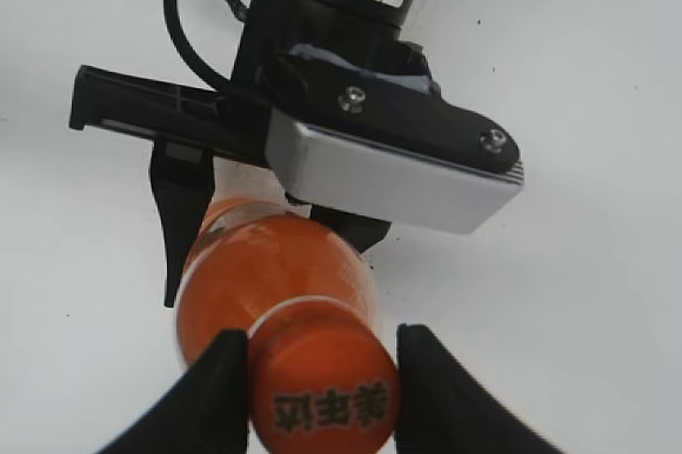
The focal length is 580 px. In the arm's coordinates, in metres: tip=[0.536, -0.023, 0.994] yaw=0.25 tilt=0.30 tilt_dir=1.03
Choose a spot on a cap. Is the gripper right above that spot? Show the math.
Cap: pixel (321, 407)
Going straight down, the gripper lands at: (324, 371)
Gap right in the image ≈ -0.001 m
Gap up in the image ≈ -0.007 m
Image right, in the arm's axes = (cos(yaw), sin(yaw)) = (cos(0.25), sin(0.25)) = (0.969, 0.247)
Image up, in the arm's axes = (-sin(yaw), cos(yaw)) = (-0.247, 0.969)
Move = gap right × image right + gap up × image up = -0.001 × (0.969, 0.247) + (-0.007) × (-0.247, 0.969) = (0.001, -0.007) m
Target = tip + move = (0.536, -0.023) + (0.001, -0.007) = (0.537, -0.030) m
Distance to move = √(0.001² + (-0.007)²) = 0.007 m
Lined up (within 0.02 m)? 0.007 < 0.02, so yes
